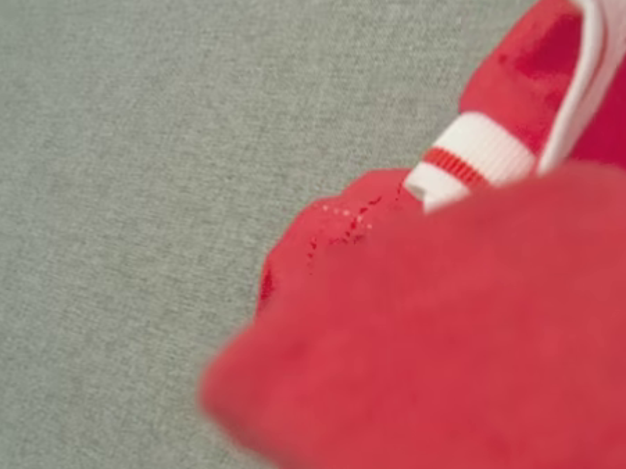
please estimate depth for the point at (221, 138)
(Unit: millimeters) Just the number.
227
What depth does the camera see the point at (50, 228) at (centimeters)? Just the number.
26.3
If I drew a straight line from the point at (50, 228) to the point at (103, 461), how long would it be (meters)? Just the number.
0.093
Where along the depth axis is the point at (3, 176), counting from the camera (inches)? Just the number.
11.8
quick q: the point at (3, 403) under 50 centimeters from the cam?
yes
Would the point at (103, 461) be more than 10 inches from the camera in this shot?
no
